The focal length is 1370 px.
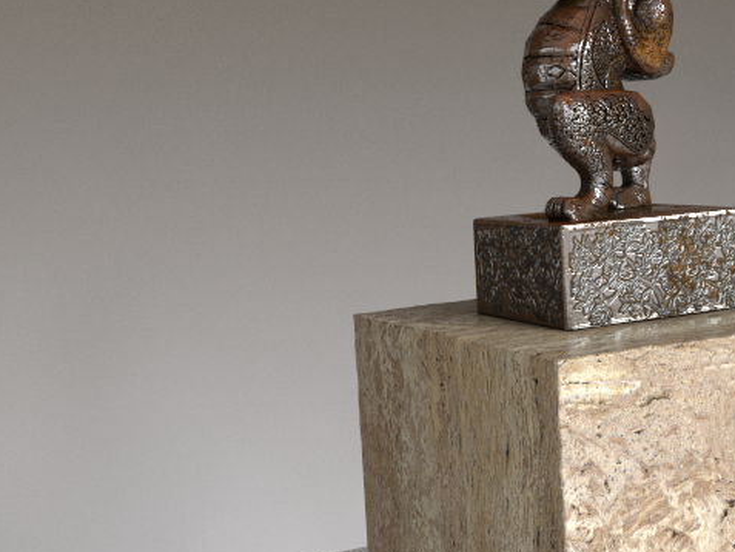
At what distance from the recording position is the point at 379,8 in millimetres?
2704

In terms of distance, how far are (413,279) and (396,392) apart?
1767 millimetres

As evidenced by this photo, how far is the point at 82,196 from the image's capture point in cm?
248

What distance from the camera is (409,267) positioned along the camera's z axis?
2.77m

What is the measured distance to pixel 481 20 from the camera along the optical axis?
281 cm

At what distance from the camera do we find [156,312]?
8.38 feet

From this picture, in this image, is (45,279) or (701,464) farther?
(45,279)

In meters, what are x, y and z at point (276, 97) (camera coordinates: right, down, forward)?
(-0.17, -0.34, 2.62)

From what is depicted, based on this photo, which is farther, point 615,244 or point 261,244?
point 261,244

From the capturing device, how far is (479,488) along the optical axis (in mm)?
918

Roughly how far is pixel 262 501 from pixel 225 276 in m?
0.45

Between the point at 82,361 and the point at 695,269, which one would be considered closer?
the point at 695,269

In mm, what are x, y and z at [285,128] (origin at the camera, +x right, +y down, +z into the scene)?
(-158, -285, 2636)

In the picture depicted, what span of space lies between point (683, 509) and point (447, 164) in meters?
1.97

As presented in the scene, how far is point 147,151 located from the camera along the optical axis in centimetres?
252

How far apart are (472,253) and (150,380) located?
724mm

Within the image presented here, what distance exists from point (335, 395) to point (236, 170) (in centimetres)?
49

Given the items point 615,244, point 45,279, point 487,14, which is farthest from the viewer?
point 487,14

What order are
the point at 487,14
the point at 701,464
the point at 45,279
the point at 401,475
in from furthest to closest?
the point at 487,14
the point at 45,279
the point at 401,475
the point at 701,464

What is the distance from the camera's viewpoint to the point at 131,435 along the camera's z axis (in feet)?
8.37

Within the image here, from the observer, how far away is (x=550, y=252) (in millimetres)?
930

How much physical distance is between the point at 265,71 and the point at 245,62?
4 cm

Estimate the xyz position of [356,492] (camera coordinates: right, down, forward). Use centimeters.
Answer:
(-2, 43, 276)
